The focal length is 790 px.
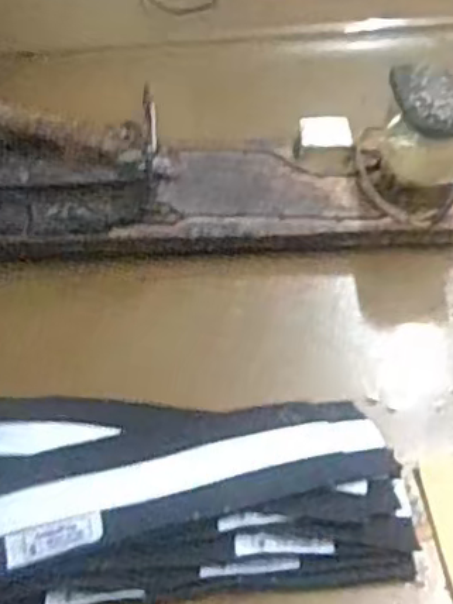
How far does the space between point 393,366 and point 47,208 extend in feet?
1.067

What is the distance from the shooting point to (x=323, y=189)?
0.720 meters

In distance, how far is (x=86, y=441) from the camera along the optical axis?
1.763ft

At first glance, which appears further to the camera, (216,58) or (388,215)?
(216,58)

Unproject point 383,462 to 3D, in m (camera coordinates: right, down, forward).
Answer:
(0.101, 0.103, 0.527)

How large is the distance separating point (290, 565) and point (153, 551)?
83 mm

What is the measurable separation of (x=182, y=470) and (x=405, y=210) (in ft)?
1.034

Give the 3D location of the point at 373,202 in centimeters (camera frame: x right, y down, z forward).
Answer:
(13.0, -8.9, 70.1)

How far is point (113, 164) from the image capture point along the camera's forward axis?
2.270 feet

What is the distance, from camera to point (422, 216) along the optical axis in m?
0.681

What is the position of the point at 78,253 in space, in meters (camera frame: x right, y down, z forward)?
(-0.129, -0.043, 0.678)

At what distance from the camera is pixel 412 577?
0.489m

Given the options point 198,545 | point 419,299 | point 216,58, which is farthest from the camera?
point 216,58

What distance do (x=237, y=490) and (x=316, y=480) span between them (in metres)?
0.051

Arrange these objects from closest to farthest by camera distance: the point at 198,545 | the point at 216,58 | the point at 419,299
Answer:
the point at 198,545 → the point at 419,299 → the point at 216,58

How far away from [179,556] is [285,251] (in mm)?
284

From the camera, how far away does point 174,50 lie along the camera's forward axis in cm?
94.4

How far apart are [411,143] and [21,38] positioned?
0.804 meters

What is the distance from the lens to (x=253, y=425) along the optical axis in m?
0.549

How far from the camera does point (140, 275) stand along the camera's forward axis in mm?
673

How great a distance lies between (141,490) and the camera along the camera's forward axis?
0.507 m

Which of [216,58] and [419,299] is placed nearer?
[419,299]
